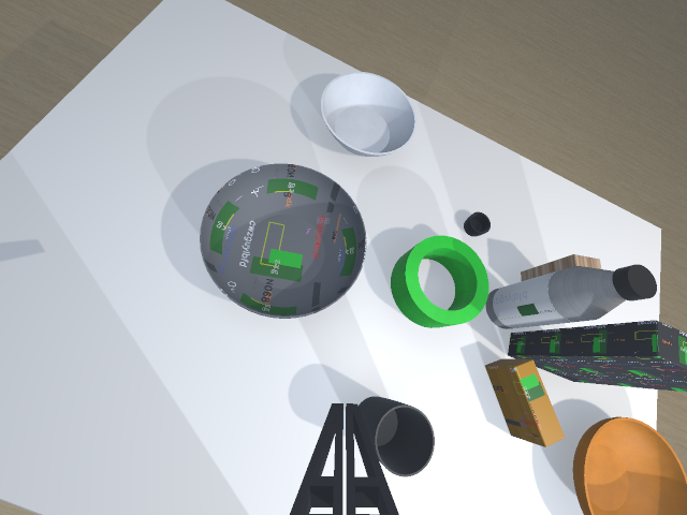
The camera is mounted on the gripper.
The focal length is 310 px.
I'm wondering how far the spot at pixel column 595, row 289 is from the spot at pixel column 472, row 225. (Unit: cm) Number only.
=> 17.0
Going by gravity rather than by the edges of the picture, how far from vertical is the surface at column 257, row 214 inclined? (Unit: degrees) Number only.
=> 60
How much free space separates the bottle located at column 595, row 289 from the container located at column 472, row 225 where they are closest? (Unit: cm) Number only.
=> 7.7
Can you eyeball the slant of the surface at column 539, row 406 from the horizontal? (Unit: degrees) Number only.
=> 0
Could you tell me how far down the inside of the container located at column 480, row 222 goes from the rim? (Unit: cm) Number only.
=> 1.4
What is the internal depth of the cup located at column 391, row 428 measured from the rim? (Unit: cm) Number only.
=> 7.8
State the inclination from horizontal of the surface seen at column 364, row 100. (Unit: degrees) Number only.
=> 55
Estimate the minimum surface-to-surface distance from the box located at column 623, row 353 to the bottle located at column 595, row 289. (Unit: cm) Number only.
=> 0.5
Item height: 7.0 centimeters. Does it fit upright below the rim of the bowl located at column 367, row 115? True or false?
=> False.
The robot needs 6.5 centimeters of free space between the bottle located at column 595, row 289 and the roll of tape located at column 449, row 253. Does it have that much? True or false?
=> False.
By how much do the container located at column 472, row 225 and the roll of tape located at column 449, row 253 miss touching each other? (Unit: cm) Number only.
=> 4.8
